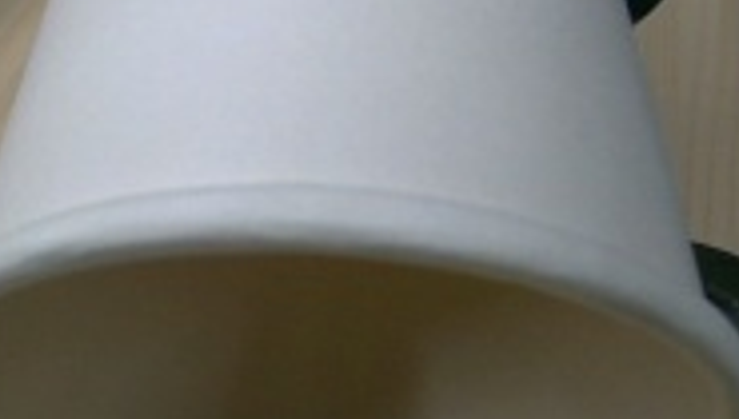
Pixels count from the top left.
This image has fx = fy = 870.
further back: the spot at pixel (145,77) or the spot at pixel (733,281) ... The spot at pixel (733,281)
more distant of the spot at pixel (721,73) / the spot at pixel (157,25) ... The spot at pixel (721,73)
depth at the spot at pixel (65,93) ... 63 millimeters
the spot at pixel (433,109) observed depth ... 57 millimeters
the spot at pixel (433,109) distance from the spot at pixel (65,93) ... 27 millimeters
estimated 3D distance, the spot at pixel (157,25) to the spot at pixel (537,41) ... 27 millimeters
the spot at pixel (537,41) z-depth ... 65 millimeters
